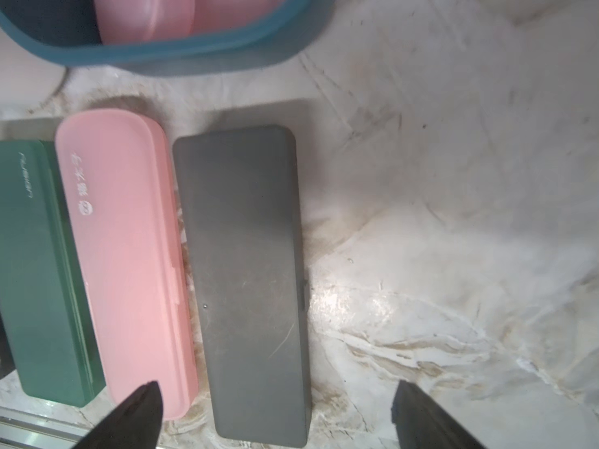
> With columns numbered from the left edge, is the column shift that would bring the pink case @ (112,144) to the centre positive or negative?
positive
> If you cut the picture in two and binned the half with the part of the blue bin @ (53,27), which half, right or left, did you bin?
left
